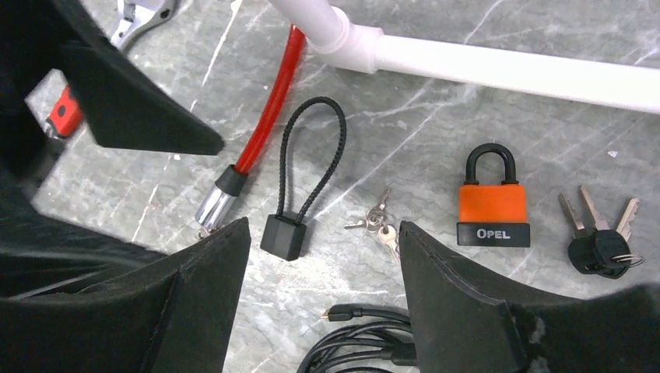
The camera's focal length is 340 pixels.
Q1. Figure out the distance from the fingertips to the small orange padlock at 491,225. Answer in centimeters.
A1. 13.3 centimeters

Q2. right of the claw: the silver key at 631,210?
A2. Yes

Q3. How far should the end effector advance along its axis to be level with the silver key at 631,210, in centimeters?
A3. 4.6 centimeters

